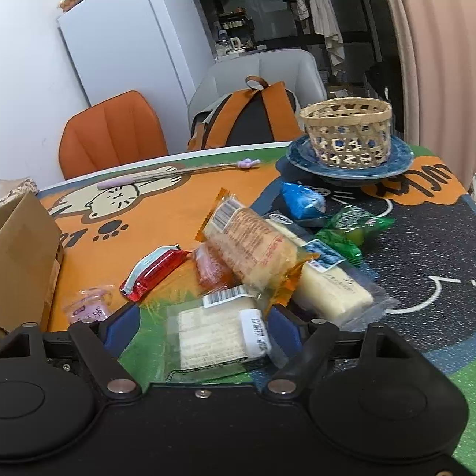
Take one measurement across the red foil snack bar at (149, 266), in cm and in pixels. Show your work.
Physical size ≈ 2.7 cm
Endpoints: (142, 258), (162, 280)
Apparent size = √((162 - 142)² + (280 - 258)²) = 30 px
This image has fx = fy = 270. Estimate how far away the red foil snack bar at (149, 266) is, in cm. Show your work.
Depth = focal length × physical size / apparent size = 270 × 2.7 / 30 = 24.3 cm
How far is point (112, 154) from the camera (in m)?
1.09
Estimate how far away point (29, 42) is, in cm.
76.9
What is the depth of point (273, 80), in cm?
68.5
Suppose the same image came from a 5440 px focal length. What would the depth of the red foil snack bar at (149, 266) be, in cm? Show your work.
Depth = focal length × physical size / apparent size = 5440 × 2.7 / 30 = 489.6 cm
